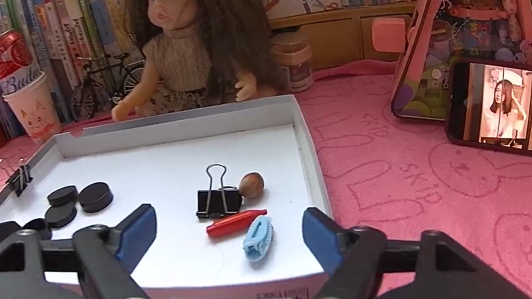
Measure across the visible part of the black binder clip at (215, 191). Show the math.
Physical size ≈ 3.4 cm
Opposite edges: (197, 191), (238, 191)
Apparent size = 238 - 197 = 41 px
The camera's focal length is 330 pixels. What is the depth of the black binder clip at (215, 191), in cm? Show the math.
Distance = focal length · physical size / apparent size = 330 · 3.4 / 41 = 27.4 cm
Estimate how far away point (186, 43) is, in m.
0.398
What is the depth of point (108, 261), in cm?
7.3
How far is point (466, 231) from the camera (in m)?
0.182
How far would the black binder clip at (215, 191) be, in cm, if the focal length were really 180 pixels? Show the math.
Distance = focal length · physical size / apparent size = 180 · 3.4 / 41 = 14.9 cm
